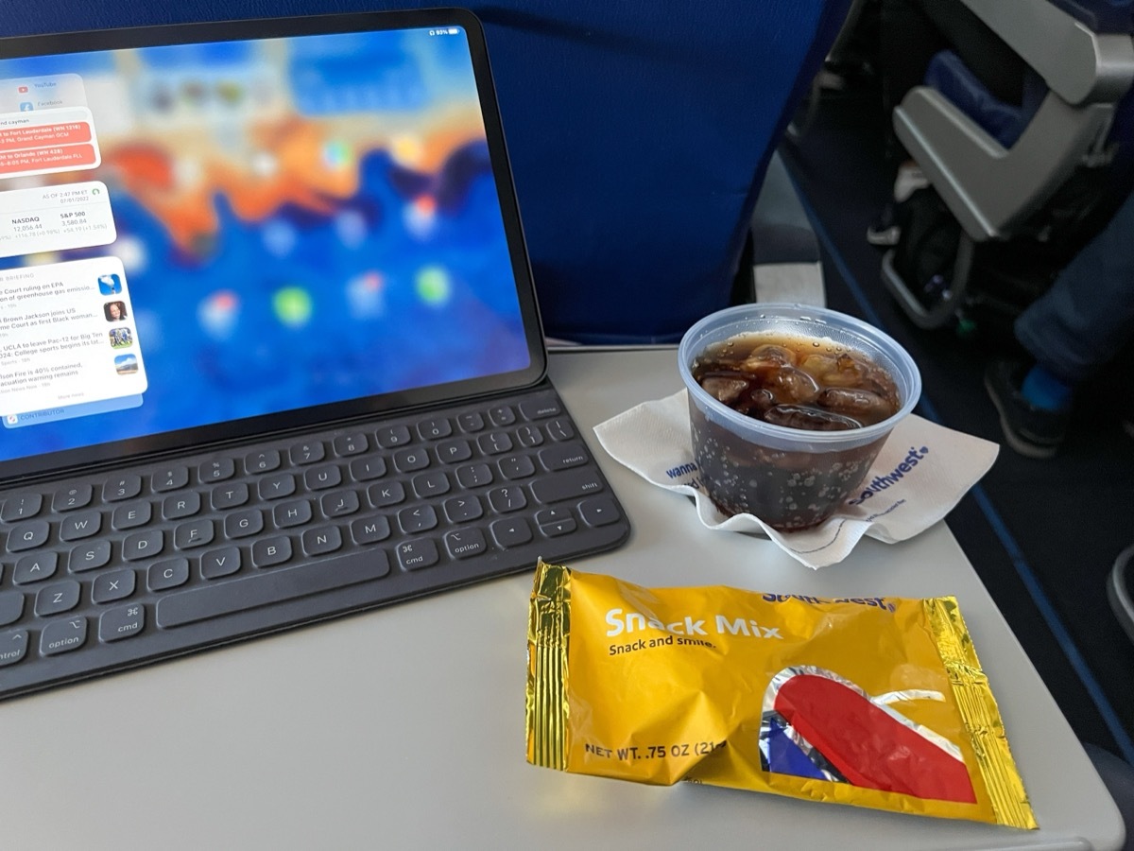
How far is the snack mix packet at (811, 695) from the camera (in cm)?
38.5
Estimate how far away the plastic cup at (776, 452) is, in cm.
48.4
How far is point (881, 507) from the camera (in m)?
0.535
